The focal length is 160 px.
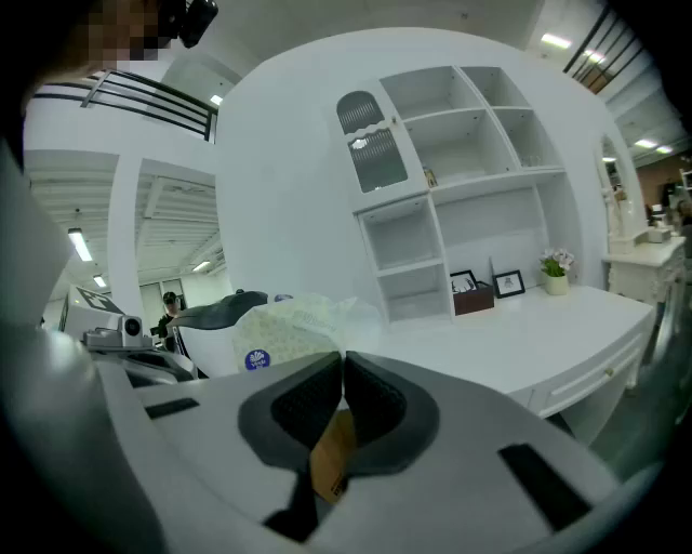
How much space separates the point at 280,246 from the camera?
1091 millimetres

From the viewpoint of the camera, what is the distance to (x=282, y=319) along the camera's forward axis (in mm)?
138

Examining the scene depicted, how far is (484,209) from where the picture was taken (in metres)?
0.646

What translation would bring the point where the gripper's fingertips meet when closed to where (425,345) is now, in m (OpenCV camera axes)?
(0.275, 0.190, 0.391)

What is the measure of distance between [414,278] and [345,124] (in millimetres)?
802

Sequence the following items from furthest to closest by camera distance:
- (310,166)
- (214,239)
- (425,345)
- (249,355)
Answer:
(214,239) > (310,166) > (425,345) > (249,355)

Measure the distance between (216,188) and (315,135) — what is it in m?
1.226

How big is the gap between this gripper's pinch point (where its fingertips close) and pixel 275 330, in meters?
0.066

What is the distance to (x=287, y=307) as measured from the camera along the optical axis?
139mm

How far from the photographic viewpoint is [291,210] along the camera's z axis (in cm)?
102.5

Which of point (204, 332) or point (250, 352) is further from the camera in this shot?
point (204, 332)

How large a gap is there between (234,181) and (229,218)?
1.142 feet

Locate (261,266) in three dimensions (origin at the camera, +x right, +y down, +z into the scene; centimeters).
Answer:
(-66.3, -5.8, 118.3)

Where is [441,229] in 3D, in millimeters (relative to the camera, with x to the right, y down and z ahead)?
(478, -223, 739)

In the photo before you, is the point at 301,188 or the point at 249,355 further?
the point at 301,188

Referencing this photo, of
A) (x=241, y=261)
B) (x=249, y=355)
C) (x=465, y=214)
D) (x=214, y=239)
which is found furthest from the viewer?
(x=214, y=239)

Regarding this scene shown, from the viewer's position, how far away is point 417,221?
75.9 centimetres

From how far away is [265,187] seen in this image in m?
1.085

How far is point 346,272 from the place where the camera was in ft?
3.102

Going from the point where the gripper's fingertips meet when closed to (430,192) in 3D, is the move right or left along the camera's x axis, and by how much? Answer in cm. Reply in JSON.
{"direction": "right", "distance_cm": 31.5}

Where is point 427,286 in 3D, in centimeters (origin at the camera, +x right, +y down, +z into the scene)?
(41.8, 6.2, 78.9)

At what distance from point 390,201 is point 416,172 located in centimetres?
14.7

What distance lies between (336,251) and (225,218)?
3.983 feet

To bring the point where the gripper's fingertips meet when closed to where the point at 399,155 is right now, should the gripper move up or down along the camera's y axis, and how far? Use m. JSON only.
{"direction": "up", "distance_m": 0.505}

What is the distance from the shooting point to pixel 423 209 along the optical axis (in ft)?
2.138

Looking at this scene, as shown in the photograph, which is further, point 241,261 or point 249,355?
point 241,261

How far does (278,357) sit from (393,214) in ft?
2.329
